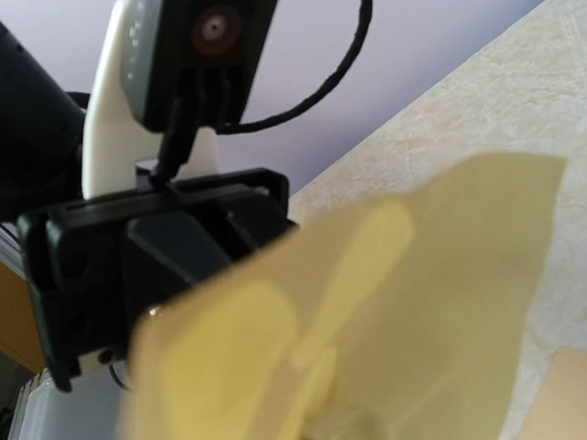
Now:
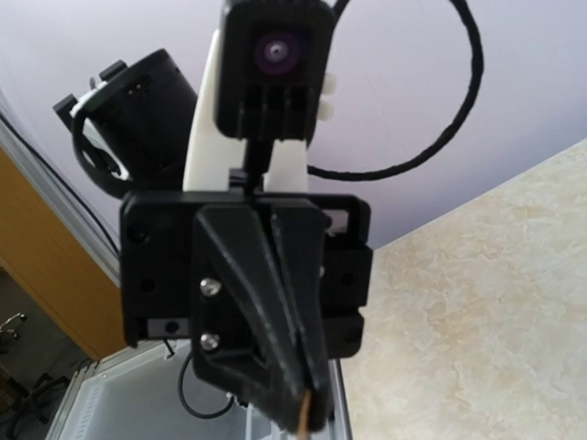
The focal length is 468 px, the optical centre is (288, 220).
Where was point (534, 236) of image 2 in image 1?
[415, 164]
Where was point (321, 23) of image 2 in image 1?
moved
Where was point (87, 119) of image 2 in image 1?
out of view
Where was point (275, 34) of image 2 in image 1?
moved
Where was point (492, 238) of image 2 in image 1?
[379, 175]
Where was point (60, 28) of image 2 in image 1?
out of view
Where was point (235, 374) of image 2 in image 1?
moved
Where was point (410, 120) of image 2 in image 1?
[285, 79]
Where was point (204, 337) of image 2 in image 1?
moved
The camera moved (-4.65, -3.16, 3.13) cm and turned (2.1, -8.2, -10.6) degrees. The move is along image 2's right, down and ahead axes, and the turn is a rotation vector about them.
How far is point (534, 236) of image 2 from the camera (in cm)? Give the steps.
Match in image 1: (415, 164)
Lens distortion: too large to triangulate
Estimated depth ≈ 54.7 cm
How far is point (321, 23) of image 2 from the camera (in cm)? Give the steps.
Match in image 1: it moved, so can't triangulate
Estimated depth ≈ 13.9 cm
